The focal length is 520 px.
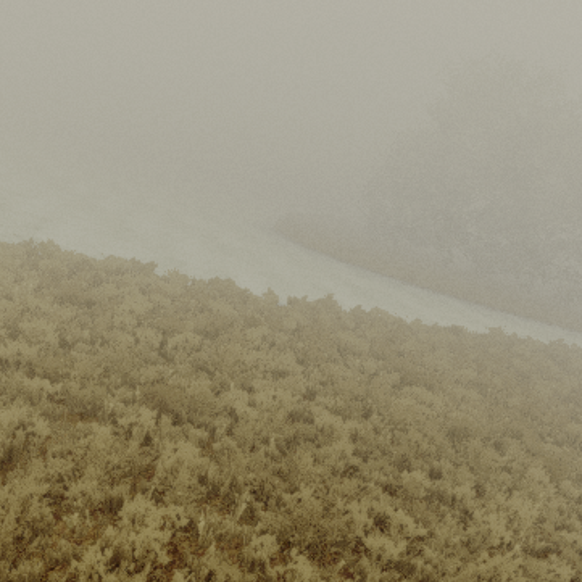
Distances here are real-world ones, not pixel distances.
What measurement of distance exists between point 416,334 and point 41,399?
13.7 meters

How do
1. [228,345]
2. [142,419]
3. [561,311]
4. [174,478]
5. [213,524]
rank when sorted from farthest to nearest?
1. [561,311]
2. [228,345]
3. [142,419]
4. [174,478]
5. [213,524]

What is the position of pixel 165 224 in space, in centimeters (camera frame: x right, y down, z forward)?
(-702, -347, 2972)

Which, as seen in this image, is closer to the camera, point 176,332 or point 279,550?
point 279,550

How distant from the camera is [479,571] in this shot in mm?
5444

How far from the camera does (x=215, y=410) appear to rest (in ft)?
26.4

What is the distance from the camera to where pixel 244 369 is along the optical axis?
9983 millimetres

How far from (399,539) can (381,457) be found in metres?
2.37

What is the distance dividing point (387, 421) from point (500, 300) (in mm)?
28583

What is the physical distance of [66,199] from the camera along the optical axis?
1122 inches

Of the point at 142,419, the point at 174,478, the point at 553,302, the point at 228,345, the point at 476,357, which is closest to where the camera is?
the point at 174,478

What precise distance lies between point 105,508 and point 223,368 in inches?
162

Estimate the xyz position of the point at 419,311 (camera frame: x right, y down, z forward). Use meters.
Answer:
(6.44, 1.19, 25.95)

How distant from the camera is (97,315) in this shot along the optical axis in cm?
1117

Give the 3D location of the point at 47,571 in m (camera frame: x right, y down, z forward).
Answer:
(-2.33, 2.68, 4.54)

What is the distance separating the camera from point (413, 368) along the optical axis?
12863 mm

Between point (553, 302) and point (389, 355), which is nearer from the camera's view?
point (389, 355)

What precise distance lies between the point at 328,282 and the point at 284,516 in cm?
2076

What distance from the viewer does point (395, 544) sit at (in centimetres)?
555

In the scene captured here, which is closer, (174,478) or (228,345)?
(174,478)
